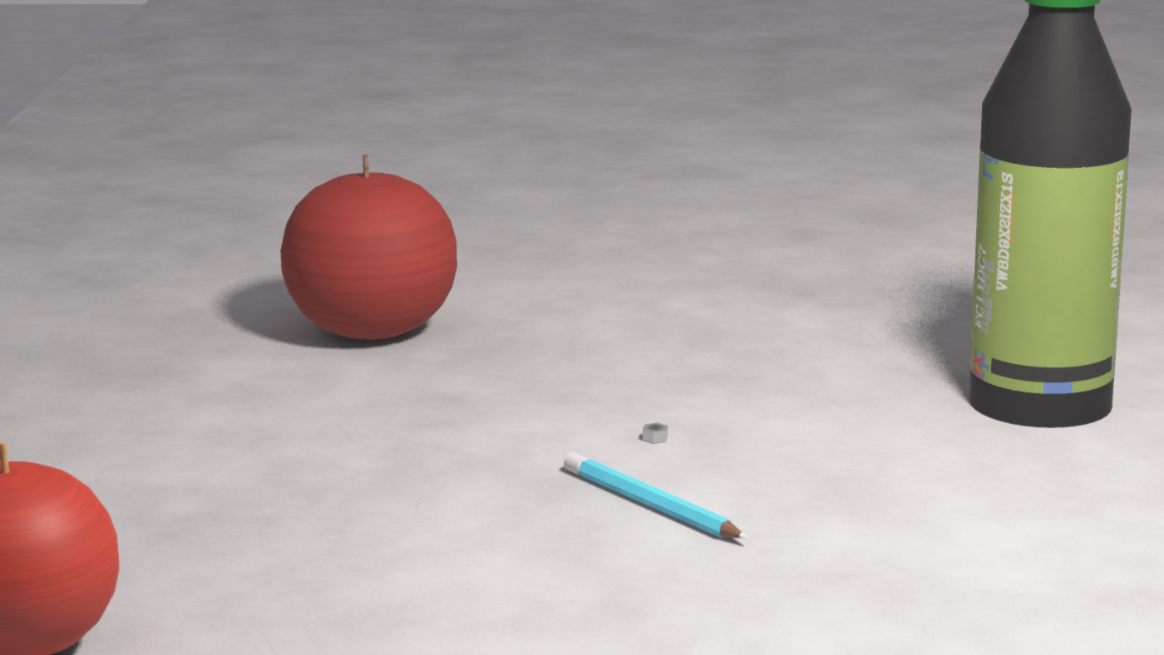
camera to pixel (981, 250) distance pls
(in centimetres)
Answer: 98.7 cm.
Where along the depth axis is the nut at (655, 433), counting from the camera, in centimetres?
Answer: 97.3 cm.
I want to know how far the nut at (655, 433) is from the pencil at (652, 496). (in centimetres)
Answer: 6.9 cm.
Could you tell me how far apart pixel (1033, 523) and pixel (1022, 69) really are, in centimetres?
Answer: 18.7 cm.
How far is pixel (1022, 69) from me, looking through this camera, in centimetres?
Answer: 95.6 cm.
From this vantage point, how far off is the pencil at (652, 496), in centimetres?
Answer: 90.8 cm.
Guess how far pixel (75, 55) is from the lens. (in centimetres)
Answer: 499.4 cm.
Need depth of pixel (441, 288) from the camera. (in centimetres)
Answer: 108.5 cm.
